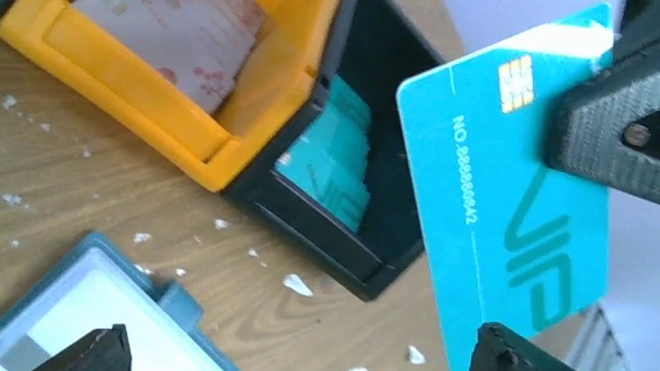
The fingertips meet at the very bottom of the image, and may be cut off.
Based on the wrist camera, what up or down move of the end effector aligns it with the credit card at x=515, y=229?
Up 0.7 cm

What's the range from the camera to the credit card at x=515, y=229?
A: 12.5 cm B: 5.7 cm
A: 12.5 cm

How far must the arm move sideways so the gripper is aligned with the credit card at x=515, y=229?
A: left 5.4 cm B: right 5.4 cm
B: right 5.4 cm

